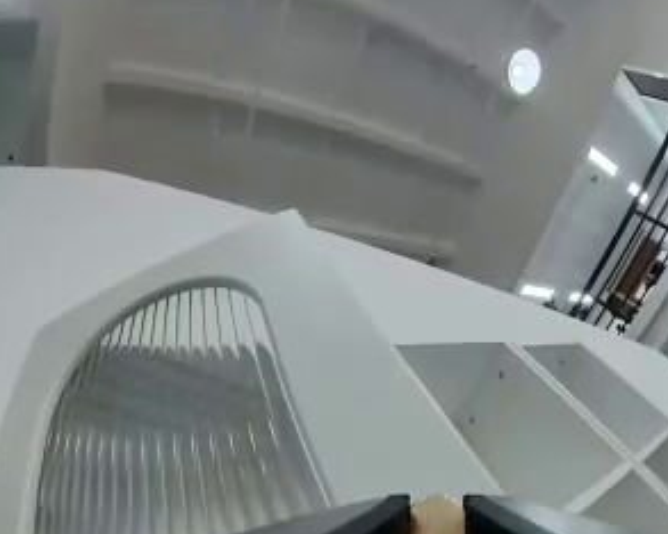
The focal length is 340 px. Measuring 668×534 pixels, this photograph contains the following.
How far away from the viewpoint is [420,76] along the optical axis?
13.810 ft

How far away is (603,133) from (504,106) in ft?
5.260

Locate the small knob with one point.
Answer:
(436,528)

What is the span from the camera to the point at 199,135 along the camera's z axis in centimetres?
396.4

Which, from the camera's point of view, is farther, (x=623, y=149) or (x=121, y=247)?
(x=623, y=149)

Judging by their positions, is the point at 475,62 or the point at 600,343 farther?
the point at 475,62

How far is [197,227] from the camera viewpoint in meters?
1.324

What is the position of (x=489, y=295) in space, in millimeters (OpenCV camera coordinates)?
(740, 122, 1540)

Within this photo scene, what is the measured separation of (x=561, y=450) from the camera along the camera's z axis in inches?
16.25

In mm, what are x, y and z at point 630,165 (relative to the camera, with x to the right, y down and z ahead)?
(4996, -2089, 4640)

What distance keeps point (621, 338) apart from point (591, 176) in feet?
14.066

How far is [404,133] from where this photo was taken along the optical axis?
179.08 inches

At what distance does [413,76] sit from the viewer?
4.198m

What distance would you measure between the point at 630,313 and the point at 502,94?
141.72 inches

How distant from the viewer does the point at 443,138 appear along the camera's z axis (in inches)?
184.97

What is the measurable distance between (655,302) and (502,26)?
162.75 inches

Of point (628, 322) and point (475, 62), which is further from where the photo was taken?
point (475, 62)

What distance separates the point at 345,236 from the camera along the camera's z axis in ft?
16.520
